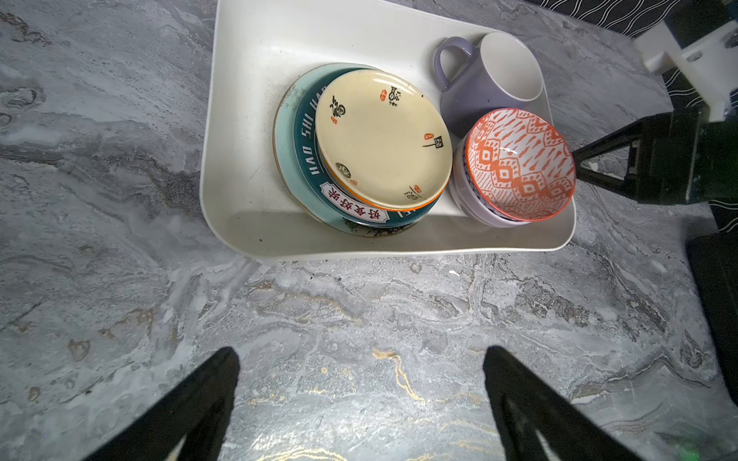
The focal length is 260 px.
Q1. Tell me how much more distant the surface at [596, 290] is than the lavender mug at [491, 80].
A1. 8.9 cm

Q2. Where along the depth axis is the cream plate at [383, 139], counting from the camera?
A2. 28.4 cm

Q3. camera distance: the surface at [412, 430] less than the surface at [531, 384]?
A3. no

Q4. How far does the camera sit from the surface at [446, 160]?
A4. 29.1 cm

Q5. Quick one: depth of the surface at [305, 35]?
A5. 30.0 cm

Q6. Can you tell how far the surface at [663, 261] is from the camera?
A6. 41.9 cm

